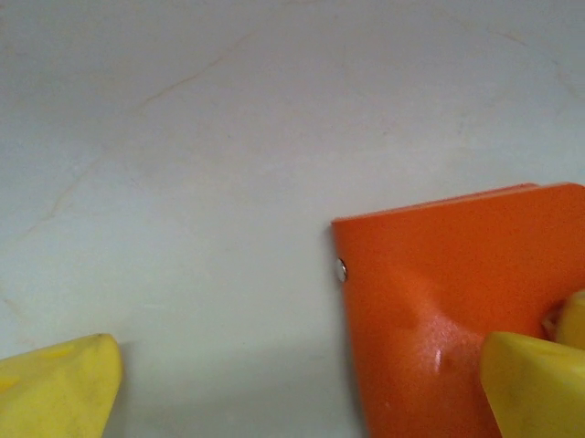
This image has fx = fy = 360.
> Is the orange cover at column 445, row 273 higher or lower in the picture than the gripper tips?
Higher
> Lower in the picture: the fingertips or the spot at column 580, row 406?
The spot at column 580, row 406
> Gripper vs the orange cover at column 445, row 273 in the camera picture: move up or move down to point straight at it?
Up
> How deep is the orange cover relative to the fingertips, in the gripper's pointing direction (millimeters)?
14 millimeters
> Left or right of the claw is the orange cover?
Right
